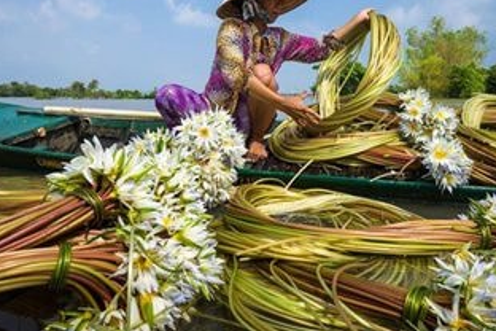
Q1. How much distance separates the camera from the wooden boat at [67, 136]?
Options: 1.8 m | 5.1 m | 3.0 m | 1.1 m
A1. 3.0 m

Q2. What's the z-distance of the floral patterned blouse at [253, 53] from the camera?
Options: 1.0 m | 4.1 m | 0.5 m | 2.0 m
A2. 2.0 m

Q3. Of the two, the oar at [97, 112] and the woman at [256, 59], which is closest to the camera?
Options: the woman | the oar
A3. the woman

